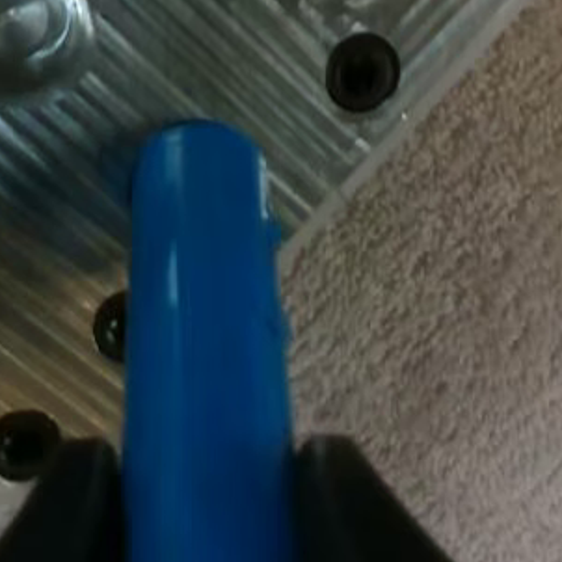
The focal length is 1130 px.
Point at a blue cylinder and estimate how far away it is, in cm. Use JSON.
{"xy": [209, 432], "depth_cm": 9.9}
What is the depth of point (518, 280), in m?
0.228
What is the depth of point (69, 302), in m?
0.150
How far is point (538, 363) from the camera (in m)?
0.233
